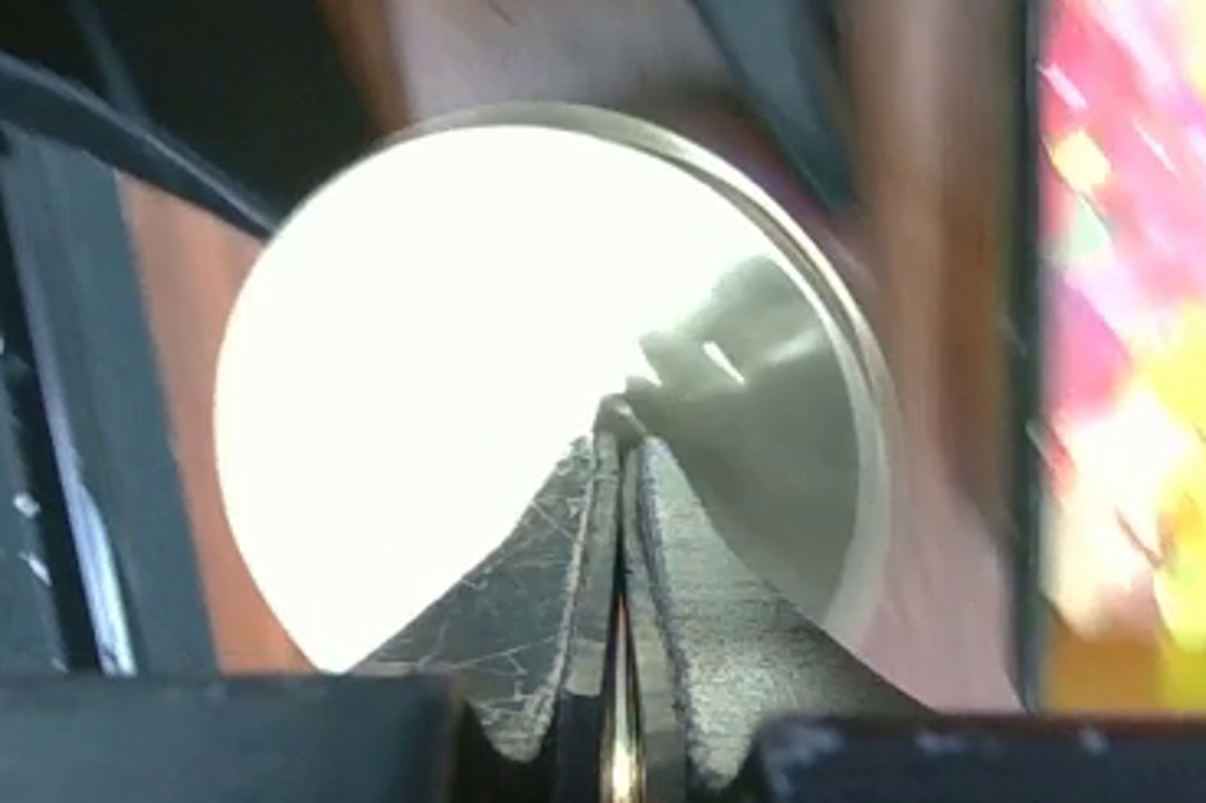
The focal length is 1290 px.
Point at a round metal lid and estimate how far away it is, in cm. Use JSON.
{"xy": [516, 270], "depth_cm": 15.2}
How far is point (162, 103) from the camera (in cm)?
17.2
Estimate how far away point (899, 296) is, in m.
0.210
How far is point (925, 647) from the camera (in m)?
0.222
